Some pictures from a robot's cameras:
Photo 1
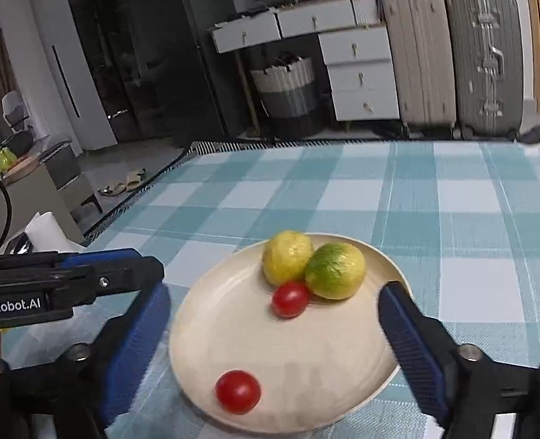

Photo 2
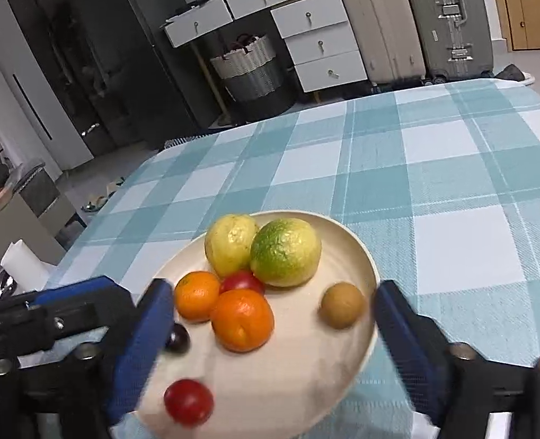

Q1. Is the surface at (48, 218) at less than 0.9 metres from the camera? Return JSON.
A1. {"answer": false}

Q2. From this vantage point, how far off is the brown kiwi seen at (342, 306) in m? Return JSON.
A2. {"answer_m": 0.20}

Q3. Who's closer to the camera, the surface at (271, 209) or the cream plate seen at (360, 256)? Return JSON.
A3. {"answer": "cream plate seen at (360, 256)"}

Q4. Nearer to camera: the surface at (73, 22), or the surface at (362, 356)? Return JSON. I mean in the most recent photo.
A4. {"answer": "surface at (362, 356)"}

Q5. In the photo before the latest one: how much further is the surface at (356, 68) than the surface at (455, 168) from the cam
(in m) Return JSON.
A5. {"answer_m": 1.15}

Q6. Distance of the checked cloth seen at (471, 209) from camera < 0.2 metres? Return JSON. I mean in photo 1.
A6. {"answer": false}

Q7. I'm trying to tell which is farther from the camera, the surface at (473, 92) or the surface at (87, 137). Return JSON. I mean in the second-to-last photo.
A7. {"answer": "surface at (87, 137)"}

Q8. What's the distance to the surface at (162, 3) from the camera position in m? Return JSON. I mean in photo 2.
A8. {"answer_m": 1.75}

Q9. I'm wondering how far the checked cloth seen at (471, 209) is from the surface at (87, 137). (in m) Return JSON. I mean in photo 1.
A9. {"answer_m": 3.71}

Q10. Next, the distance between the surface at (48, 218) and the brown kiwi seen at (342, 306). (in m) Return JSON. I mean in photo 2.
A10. {"answer_m": 1.80}

